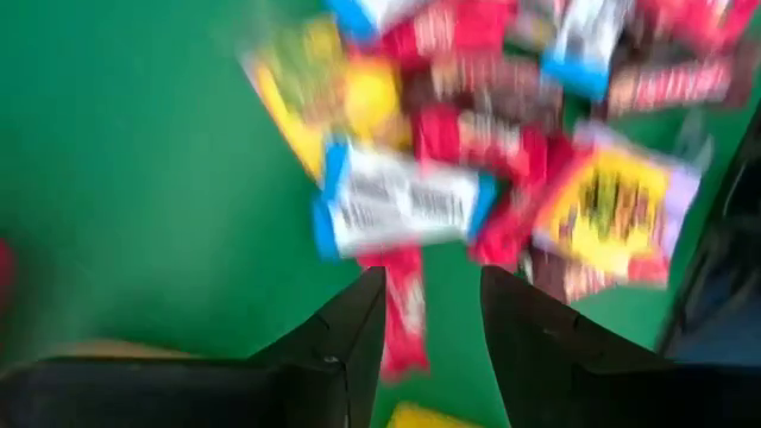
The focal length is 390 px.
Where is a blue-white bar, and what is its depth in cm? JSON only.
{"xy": [404, 208], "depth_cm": 19.7}
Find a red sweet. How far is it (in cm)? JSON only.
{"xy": [404, 312], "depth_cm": 20.6}
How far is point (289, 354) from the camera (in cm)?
6.0
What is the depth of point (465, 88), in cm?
18.7
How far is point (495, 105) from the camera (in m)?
0.190
